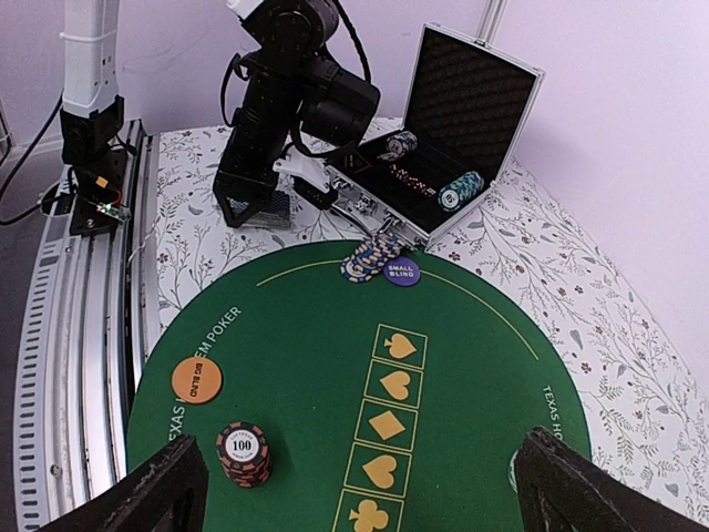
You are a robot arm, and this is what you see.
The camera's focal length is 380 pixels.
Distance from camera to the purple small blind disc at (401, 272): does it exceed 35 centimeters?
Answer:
Yes.
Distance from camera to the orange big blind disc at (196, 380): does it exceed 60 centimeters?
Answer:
No.
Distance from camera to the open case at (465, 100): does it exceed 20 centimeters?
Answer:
Yes.
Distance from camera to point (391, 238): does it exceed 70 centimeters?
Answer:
No.
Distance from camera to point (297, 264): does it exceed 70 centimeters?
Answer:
No.
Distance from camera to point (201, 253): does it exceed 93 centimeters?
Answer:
No.
